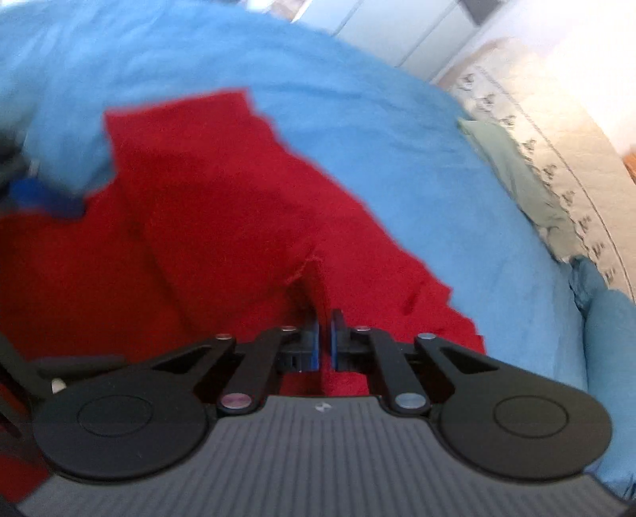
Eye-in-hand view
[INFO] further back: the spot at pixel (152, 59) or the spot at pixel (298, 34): the spot at pixel (298, 34)
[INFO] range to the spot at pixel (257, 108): 257 mm
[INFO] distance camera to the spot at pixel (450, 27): 1006 mm
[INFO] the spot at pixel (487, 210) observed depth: 512 mm
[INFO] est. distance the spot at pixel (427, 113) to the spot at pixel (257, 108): 622 mm
